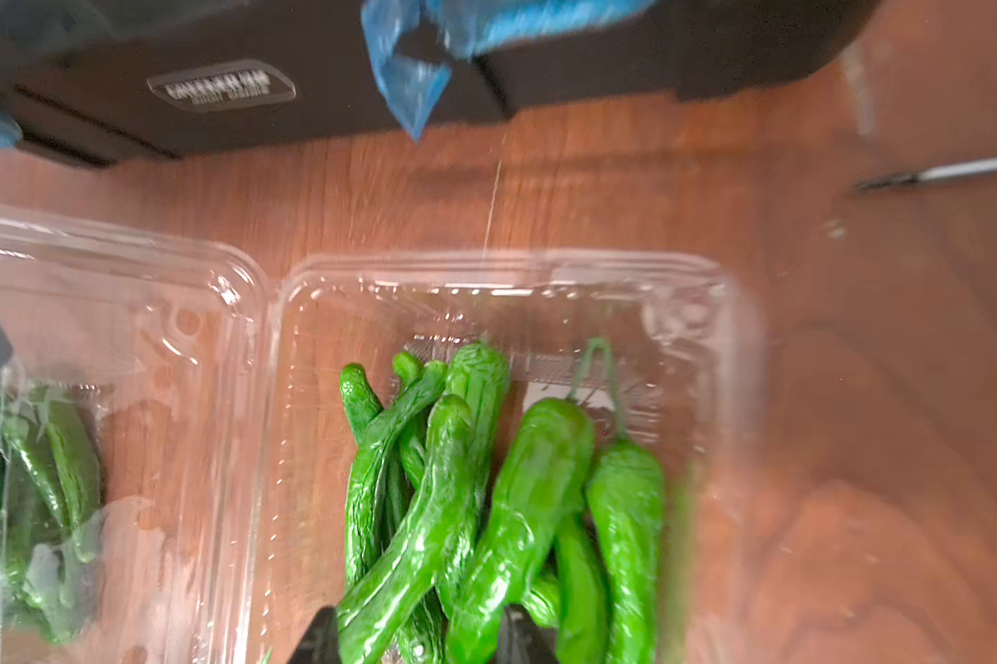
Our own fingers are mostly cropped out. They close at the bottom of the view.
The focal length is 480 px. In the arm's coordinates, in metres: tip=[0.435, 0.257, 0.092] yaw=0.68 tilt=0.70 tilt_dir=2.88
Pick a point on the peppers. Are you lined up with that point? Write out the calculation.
Peppers: pixel (502, 497)
Where the gripper would land if lowered straight down: (499, 576)
Error right in the image ≈ 0.001 m
Error up in the image ≈ 0.020 m
Image right, in the arm's axes = (cos(yaw), sin(yaw)) = (cos(0.68), sin(0.68)) = (0.778, 0.629)
Image up, in the arm's axes = (-sin(yaw), cos(yaw)) = (-0.629, 0.778)
Move = error right × image right + error up × image up = 0.001 × (0.778, 0.629) + 0.020 × (-0.629, 0.778) = (-0.012, 0.016) m
New position = tip + move = (0.435, 0.257) + (-0.012, 0.016) = (0.423, 0.273) m
Length of the move = √((-0.012)² + 0.016²) = 0.02000 m
Lined up (within 0.02 m)? 0.02000 ≥ 0.02, so no
